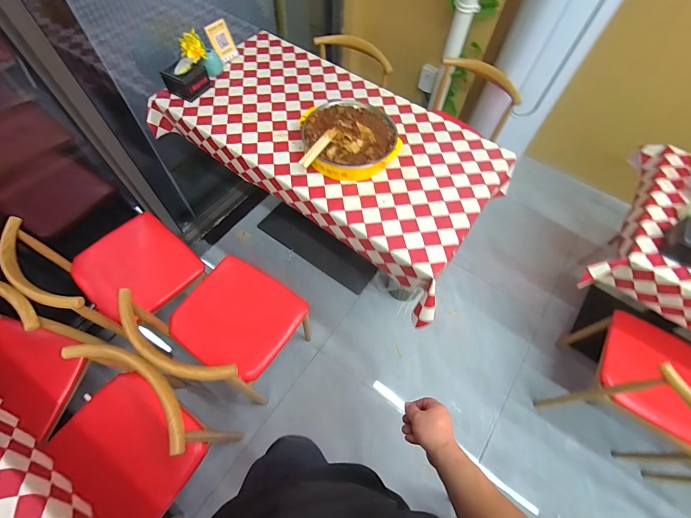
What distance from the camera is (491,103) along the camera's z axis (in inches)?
59.50

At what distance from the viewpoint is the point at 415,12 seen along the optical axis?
1678mm

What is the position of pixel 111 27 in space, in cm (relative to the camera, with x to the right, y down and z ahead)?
(-94.4, -93.2, 133.4)

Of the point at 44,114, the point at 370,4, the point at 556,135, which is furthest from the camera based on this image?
the point at 556,135

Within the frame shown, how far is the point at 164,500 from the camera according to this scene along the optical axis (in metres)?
0.903

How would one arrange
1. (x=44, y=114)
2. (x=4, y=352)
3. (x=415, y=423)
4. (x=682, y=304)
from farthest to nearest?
(x=44, y=114) → (x=4, y=352) → (x=682, y=304) → (x=415, y=423)

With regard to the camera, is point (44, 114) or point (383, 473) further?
point (44, 114)

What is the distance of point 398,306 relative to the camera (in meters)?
1.625

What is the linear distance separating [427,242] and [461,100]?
1231 millimetres

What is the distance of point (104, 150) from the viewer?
1195 mm

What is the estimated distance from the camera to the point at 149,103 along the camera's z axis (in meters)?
1.220

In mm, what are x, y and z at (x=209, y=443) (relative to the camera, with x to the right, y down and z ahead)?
(-407, 549, 986)

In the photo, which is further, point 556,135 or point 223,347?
point 556,135

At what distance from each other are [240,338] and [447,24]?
5.835ft

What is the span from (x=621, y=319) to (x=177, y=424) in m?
1.474

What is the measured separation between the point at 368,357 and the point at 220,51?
1.411 metres

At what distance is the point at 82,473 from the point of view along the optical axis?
2.830ft

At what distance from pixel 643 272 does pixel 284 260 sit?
1440mm

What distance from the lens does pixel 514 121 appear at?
5.249 feet

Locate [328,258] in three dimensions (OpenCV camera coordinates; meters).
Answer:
(-0.086, -0.004, 1.712)

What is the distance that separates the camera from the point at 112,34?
52.83 inches

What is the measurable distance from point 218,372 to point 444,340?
108.2 cm

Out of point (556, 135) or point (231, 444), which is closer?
point (231, 444)
